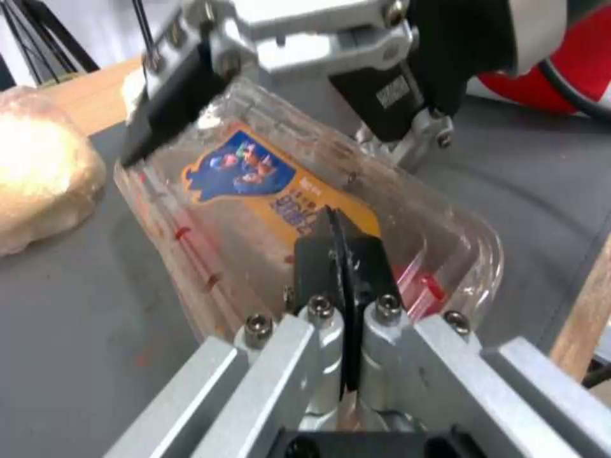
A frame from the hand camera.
Between the point at (71, 132) and the point at (108, 339), which is at greater depth? Answer: point at (71, 132)
At what distance from the camera does the point at (312, 287) appear in centimetres? Just the number. Answer: 10.5
Give me the range from the camera to the point at (132, 400). In centimetres, please. Just the number. Answer: 12.9
Tell me the distance between the point at (71, 132) and the point at (108, 339). In centimetres, please. Just the number. Answer: 13.8
Estimate how far from the lens the point at (318, 355) is. In centimetres, please. Just the number. Answer: 8.8
Now find how far the point at (312, 287) is from the point at (81, 359). In centimetres, please. Just the number. Answer: 12.1
Which one is closer up, the point at (81, 359) or the point at (444, 188)? Answer: point at (81, 359)
